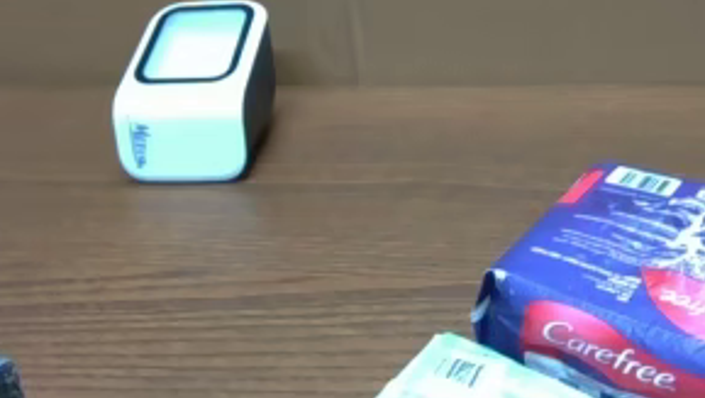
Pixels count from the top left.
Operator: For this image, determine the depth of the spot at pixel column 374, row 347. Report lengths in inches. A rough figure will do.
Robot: 15 in
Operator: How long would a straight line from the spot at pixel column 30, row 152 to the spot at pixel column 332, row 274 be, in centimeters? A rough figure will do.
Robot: 30 cm
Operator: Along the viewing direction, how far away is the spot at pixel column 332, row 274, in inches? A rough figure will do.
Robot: 17 in
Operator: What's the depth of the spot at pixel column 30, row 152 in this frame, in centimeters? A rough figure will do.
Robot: 61 cm
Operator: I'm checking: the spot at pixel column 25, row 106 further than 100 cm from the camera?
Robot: no
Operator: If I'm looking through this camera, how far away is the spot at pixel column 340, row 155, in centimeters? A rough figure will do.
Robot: 55 cm
